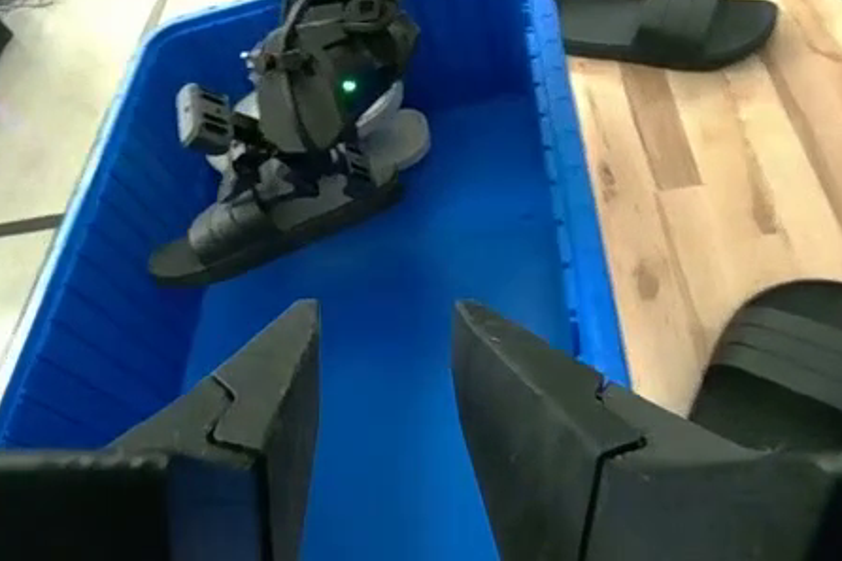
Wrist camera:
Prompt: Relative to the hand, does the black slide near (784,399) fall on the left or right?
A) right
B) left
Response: A) right

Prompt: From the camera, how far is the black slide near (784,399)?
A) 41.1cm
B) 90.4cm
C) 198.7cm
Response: A) 41.1cm

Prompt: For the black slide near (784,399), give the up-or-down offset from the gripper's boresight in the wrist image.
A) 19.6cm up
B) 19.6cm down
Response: B) 19.6cm down

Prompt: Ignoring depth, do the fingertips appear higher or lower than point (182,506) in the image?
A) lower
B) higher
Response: B) higher

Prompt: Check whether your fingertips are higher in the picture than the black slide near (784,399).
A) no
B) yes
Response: B) yes

